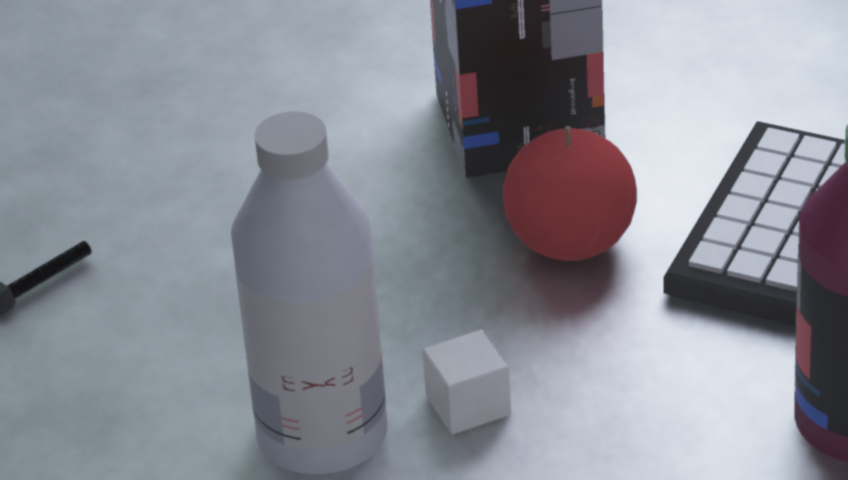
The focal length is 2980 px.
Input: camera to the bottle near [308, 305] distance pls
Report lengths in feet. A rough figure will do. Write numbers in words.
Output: Four feet
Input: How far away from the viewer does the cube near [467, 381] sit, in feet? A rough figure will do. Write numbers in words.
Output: Four feet
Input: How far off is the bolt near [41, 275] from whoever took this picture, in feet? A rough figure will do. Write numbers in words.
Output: Five feet
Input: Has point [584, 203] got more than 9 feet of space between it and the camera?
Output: No
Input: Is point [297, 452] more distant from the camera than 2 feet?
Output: Yes
